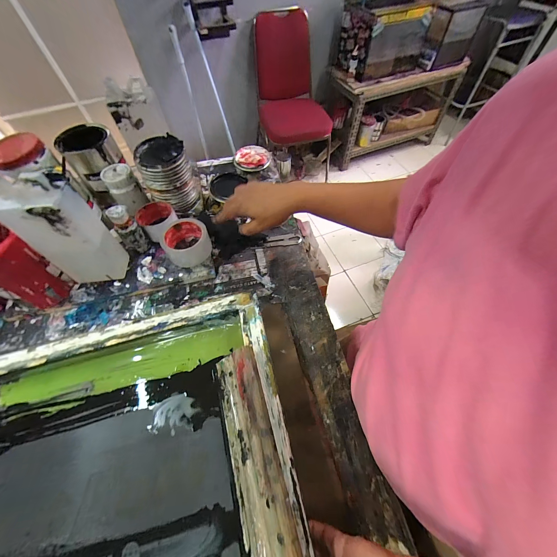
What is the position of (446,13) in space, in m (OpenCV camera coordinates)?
(0.936, -1.477, 1.417)

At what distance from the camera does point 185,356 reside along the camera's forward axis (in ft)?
1.373

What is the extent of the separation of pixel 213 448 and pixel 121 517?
0.433 ft

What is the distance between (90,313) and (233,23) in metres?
1.654

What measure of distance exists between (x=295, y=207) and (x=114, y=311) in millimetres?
405

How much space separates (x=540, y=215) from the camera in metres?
0.167

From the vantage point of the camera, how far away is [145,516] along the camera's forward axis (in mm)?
317

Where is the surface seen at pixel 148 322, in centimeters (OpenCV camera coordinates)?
(-21.1, 7.1, 41.3)

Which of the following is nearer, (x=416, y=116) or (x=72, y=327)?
(x=72, y=327)

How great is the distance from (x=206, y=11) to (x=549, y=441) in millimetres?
1911

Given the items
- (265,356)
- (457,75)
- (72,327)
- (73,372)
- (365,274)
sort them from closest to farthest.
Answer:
(265,356), (73,372), (72,327), (365,274), (457,75)

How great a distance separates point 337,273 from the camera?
5.037ft

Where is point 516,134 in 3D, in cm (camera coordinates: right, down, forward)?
(18.0, -10.9, 19.2)

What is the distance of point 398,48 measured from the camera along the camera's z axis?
158.6 centimetres

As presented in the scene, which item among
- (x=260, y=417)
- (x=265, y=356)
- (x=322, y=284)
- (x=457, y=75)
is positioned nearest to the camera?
(x=260, y=417)

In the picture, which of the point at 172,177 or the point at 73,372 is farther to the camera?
the point at 172,177

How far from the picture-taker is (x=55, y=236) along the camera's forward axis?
463mm

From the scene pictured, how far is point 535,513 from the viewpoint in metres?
0.167

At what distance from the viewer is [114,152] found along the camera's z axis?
0.576 meters

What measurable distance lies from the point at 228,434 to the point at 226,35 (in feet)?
6.217

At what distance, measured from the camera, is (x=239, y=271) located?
0.550m

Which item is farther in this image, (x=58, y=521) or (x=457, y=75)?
(x=457, y=75)

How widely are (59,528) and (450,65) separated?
2.631 meters
